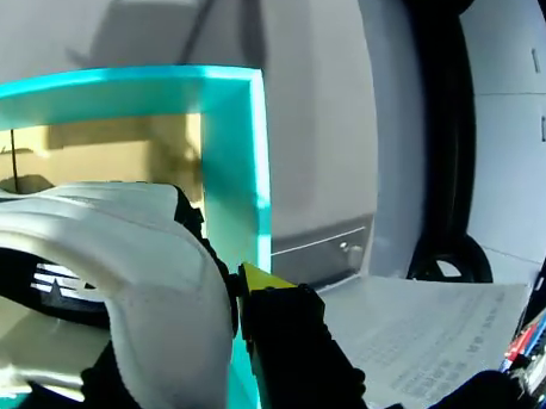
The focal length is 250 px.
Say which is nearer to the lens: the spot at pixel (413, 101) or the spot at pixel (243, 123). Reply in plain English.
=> Weighing the spot at pixel (413, 101) against the spot at pixel (243, 123) for camera distance, the nearer is the spot at pixel (243, 123).
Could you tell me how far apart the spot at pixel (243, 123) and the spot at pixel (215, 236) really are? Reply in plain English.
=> The distance from the spot at pixel (243, 123) to the spot at pixel (215, 236) is 13.1 centimeters.
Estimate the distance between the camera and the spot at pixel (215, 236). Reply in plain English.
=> Judging by eye, the spot at pixel (215, 236) is 23.9 centimeters from the camera.
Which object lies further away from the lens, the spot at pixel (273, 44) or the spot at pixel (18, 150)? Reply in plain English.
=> Of the spot at pixel (273, 44) and the spot at pixel (18, 150), the more distant from the viewpoint is the spot at pixel (273, 44).
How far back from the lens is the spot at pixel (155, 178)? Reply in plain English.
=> The range from the camera to the spot at pixel (155, 178) is 23.2 centimeters.
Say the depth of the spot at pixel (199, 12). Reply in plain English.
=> The distance between the lens and the spot at pixel (199, 12) is 21.4 centimeters.
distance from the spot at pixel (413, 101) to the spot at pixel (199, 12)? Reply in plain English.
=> Taking depth into account, the spot at pixel (413, 101) and the spot at pixel (199, 12) are 170.0 centimeters apart.
